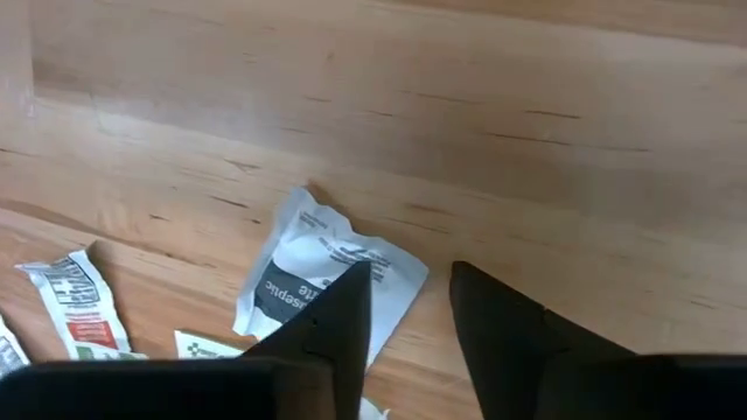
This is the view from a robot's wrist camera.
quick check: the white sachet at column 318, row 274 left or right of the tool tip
Left
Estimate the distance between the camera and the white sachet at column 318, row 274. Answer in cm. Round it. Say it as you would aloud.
Eleven centimetres
